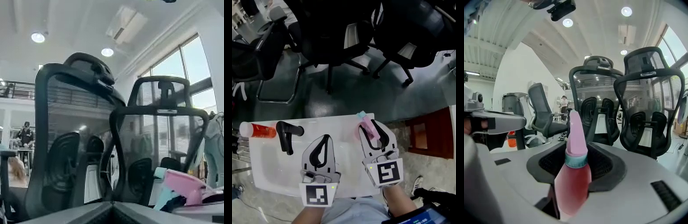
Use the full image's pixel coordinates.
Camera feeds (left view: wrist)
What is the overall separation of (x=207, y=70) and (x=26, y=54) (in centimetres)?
629.4

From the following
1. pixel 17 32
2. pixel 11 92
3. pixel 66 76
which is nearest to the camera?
pixel 66 76

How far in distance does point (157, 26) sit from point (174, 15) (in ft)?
2.455

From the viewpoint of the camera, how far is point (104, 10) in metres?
4.111

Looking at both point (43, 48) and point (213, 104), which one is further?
point (43, 48)

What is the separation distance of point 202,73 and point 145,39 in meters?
2.409

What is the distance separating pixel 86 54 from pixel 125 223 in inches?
25.91

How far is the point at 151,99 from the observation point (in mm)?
632

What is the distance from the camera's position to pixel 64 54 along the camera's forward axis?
5.390m

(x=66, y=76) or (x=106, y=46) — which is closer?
(x=66, y=76)

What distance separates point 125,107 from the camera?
0.640 metres

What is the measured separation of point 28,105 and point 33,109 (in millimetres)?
269

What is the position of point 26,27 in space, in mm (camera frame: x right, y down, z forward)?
(-3180, -3336, 4394)

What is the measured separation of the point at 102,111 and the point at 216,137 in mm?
1565

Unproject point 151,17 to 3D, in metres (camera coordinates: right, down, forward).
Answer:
(1.251, -3.076, 3.991)

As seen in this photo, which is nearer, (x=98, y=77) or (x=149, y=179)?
(x=98, y=77)

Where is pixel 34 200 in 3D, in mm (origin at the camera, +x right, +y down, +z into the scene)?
(-282, 313, 384)

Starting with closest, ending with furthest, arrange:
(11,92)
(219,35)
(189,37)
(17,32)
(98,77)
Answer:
(98,77) < (219,35) < (189,37) < (17,32) < (11,92)

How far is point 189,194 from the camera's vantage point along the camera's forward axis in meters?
0.141

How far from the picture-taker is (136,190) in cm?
68.7

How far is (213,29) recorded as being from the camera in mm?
2856

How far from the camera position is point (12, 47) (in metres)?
4.570

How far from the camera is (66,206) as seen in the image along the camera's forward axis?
44.4 centimetres
